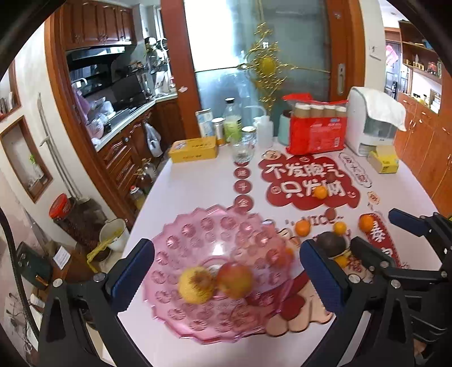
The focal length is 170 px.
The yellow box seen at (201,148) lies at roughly 64.2 cm from the camera.
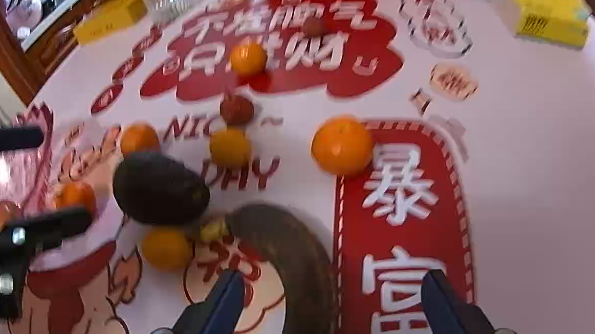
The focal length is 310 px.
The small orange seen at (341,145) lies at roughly 21.8 cm from the camera.
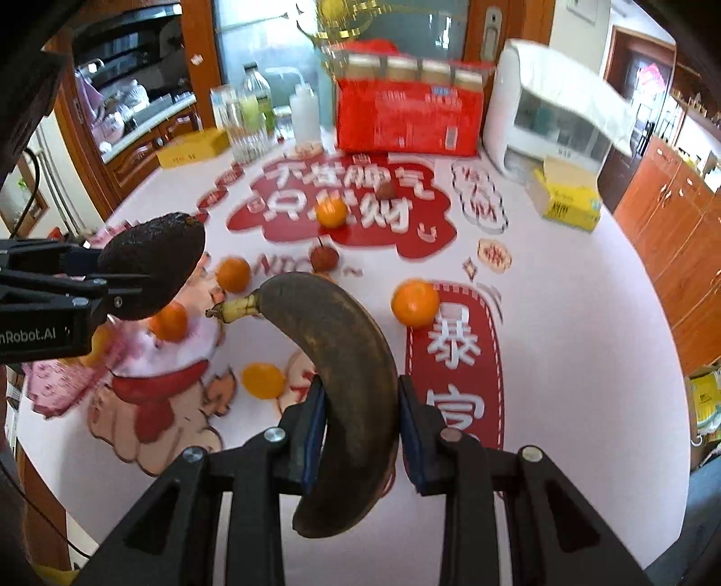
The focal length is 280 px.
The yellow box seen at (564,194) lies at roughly 35.2 cm from the camera.
